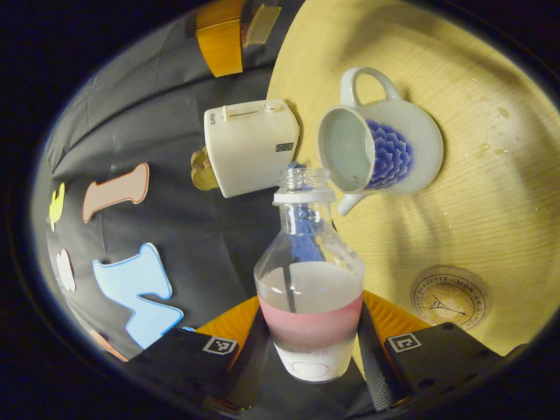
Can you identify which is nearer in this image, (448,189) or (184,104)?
(448,189)

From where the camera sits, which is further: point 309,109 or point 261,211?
point 261,211

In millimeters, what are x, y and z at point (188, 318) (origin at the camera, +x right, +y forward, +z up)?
(-243, 348, -296)

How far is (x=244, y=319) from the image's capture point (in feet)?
0.310

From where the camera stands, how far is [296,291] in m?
0.081

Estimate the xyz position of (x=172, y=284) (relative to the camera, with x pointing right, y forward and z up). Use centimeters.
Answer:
(-27.0, 36.7, -20.0)

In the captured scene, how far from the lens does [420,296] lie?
14.8 centimetres

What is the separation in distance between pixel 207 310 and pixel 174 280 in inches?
4.45

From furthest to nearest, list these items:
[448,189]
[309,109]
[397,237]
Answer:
1. [309,109]
2. [397,237]
3. [448,189]

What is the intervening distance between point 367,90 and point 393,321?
245 mm

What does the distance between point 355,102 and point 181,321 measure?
0.559 meters

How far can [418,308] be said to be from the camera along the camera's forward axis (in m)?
0.150

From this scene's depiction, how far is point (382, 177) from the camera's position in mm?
102

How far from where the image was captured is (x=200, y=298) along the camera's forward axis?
0.370m

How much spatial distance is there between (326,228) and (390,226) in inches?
5.54

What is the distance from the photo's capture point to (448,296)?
0.109 metres

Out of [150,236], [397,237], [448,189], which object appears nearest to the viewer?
[448,189]

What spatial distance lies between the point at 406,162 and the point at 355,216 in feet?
0.530

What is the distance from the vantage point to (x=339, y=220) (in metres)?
0.292

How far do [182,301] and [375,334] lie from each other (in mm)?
452

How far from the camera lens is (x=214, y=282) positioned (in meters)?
0.387

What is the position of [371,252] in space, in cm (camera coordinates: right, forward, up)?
(12.6, 23.0, -6.8)
